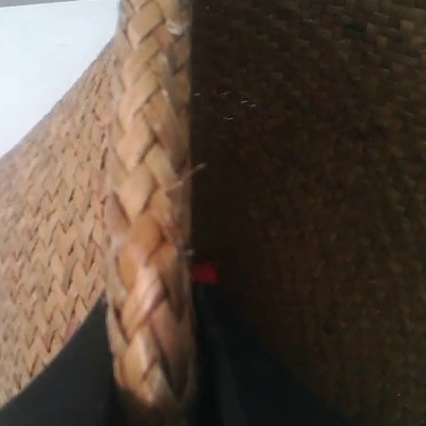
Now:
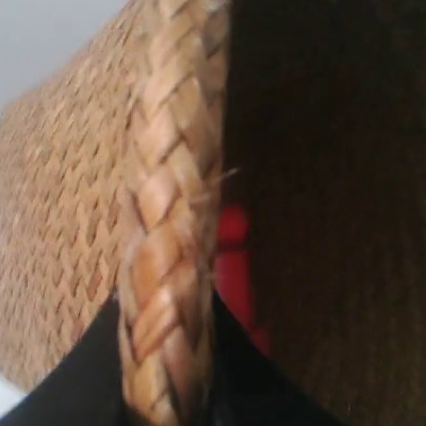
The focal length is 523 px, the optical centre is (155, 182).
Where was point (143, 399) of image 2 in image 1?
moved
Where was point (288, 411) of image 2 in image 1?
on the gripper
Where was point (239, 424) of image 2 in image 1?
on the gripper
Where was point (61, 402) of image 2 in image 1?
on the gripper
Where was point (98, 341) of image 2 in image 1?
on the gripper
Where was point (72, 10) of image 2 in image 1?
out of view
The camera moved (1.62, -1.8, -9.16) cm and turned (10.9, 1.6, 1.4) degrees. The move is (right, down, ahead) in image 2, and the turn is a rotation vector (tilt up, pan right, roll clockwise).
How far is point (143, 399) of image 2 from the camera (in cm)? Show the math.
Same point in image 1: it moved, so can't triangulate
Estimated depth ~ 7.3 cm
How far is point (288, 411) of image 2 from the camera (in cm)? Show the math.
Same point in image 1: it moves with the camera, so can't triangulate
Estimated depth ~ 7.0 cm
